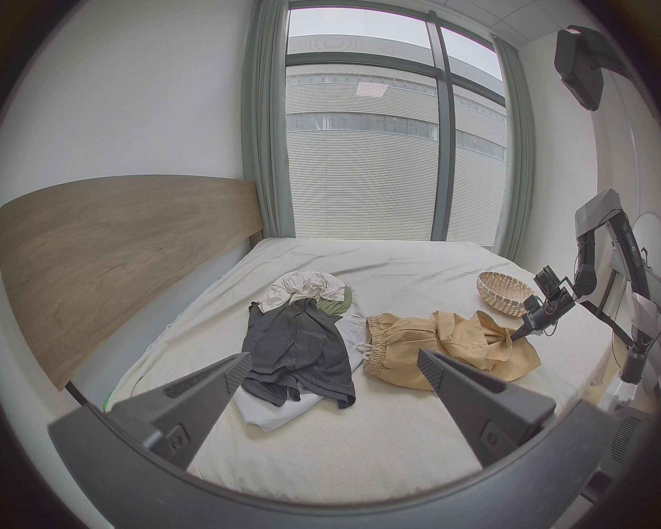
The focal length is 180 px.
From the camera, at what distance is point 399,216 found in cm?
151.9

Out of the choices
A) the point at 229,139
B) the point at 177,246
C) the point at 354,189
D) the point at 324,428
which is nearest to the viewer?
the point at 324,428

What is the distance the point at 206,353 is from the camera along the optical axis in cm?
37.3

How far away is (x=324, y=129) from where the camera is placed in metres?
1.239

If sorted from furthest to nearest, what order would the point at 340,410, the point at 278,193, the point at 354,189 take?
the point at 354,189, the point at 278,193, the point at 340,410

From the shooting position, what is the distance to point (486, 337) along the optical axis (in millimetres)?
381

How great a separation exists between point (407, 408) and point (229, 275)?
848 millimetres

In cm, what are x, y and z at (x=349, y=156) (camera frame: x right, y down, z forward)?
(16.4, -88.8, 132.7)

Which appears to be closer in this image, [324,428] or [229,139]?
[324,428]

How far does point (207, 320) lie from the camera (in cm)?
47.8

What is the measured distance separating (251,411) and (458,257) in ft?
4.393

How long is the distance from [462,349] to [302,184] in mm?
1467

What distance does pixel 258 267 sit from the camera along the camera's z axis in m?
0.881

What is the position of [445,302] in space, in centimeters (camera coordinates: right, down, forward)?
(43.6, 14.3, 59.8)

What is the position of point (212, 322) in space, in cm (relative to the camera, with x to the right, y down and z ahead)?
(-36.6, 18.0, 48.4)

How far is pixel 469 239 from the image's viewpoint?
1503 millimetres

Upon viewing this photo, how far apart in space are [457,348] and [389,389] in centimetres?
18.2

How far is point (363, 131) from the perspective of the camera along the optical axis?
1249 millimetres

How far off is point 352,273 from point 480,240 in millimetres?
1621

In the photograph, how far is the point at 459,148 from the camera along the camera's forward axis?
1.197 m

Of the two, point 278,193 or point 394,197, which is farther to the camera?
point 394,197

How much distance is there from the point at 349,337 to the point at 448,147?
1.720 metres
